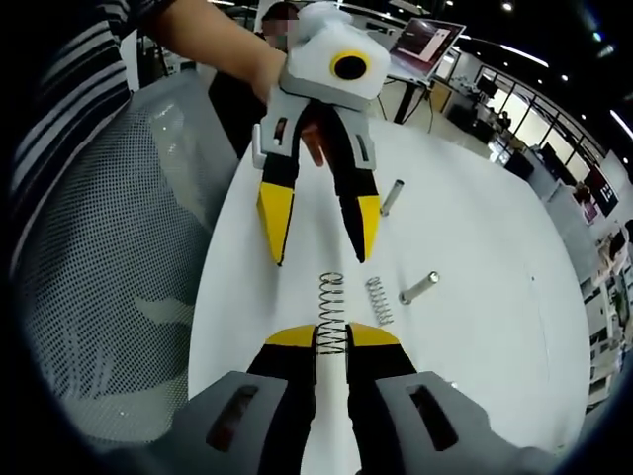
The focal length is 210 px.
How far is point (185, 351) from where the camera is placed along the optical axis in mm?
165

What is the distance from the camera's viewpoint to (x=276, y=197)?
0.123 metres

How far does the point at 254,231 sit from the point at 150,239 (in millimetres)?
120

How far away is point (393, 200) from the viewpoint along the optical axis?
0.857ft

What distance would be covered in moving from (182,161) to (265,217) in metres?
0.171

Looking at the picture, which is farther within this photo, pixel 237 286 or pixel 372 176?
pixel 237 286

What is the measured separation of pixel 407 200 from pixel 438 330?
20.3cm

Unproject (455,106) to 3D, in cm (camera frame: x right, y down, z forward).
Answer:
(279.1, -273.4, 323.0)

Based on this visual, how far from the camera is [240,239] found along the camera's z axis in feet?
0.719

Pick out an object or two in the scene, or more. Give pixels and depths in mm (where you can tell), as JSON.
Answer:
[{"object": "mesh chair", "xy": [109, 247]}, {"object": "spring", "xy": [331, 311], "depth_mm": 187}]

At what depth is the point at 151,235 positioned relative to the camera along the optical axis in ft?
0.515

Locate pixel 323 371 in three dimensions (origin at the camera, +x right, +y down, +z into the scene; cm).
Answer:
(-0.1, 12.1, 15.5)

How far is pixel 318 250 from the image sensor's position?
0.753 ft

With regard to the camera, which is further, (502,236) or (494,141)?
(494,141)

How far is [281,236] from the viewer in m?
0.123

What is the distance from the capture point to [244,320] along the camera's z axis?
0.170m

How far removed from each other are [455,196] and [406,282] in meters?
0.258

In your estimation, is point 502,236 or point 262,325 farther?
point 502,236
